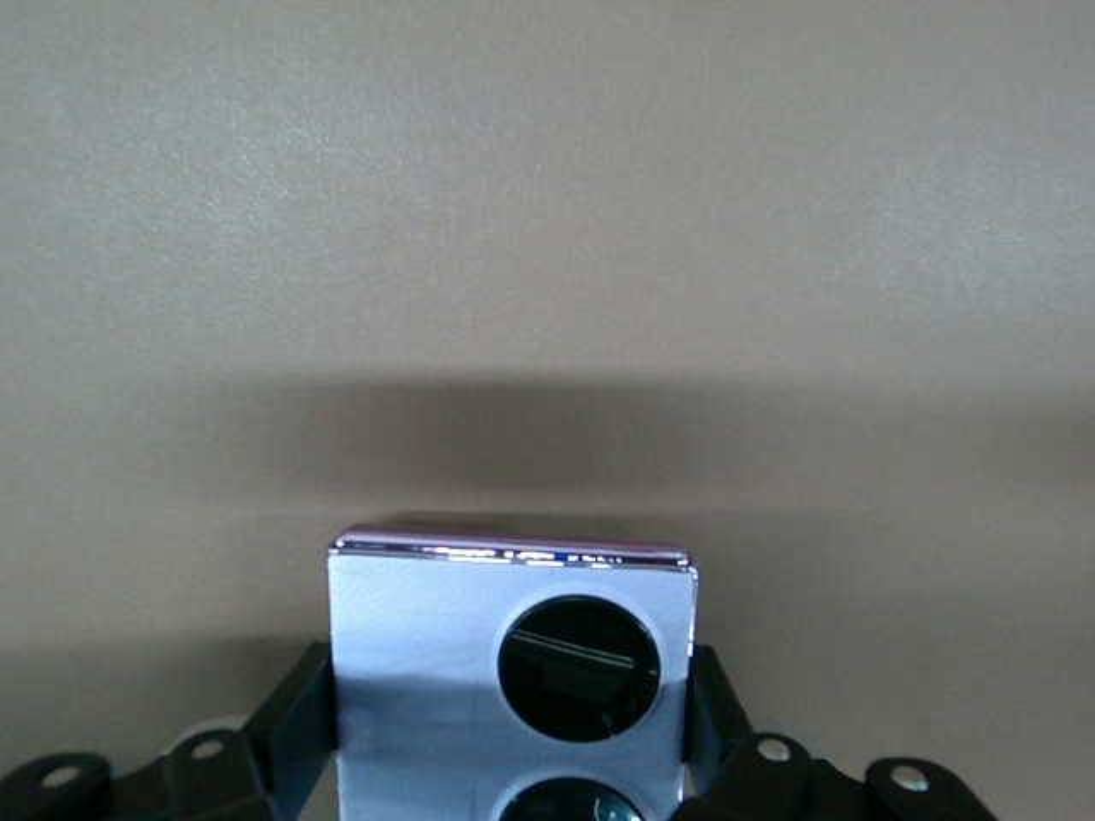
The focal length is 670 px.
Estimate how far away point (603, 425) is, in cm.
16.9
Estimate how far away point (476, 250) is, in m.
0.15
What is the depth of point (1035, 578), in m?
0.20
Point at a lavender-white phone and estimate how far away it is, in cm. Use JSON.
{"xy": [515, 686], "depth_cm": 13.2}
